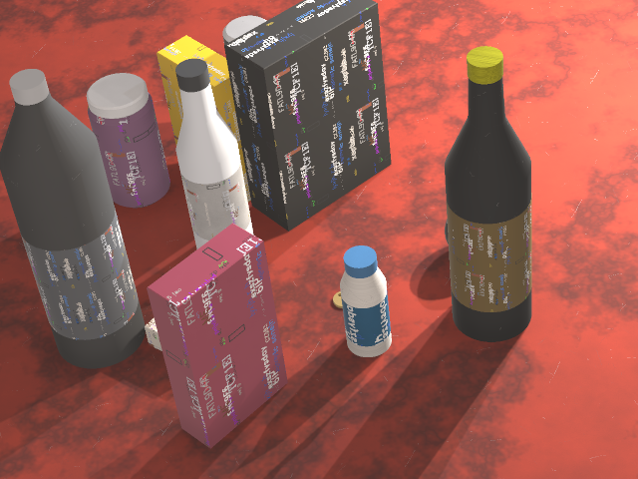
Distance of the bottle at x=208, y=159 from the lens? Measure in metres.
1.38 metres
The jar at x=129, y=140 or the box at x=219, y=333, farther from camera?
the jar
What depth does the camera see point x=0, y=201 at? Measure in metres.
1.59 metres
Point x=373, y=349 — depth? Measure in metres.
1.36 metres
From the camera's viewpoint, is point x=591, y=216 closer in than point x=267, y=286? Reply YES or NO.
NO
